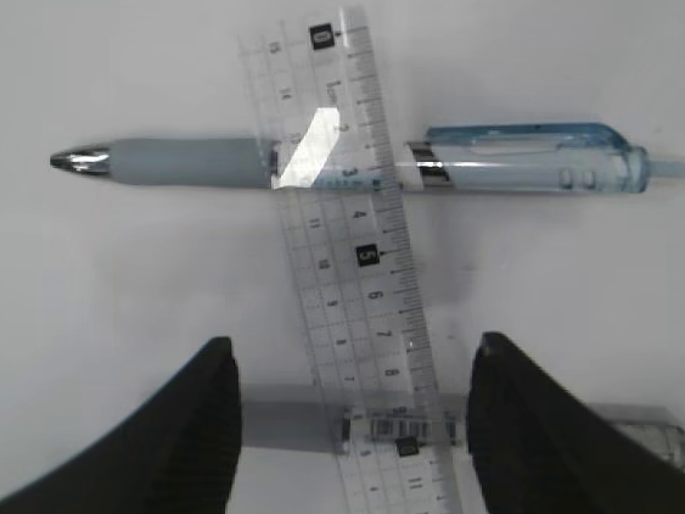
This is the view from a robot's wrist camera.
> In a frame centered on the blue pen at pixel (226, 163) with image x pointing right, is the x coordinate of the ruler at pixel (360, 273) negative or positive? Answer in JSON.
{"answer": "positive"}
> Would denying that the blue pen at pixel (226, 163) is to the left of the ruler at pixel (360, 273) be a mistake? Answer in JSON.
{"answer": "yes"}
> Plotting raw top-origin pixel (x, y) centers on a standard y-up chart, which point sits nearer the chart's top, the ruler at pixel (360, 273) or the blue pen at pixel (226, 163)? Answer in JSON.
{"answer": "the ruler"}
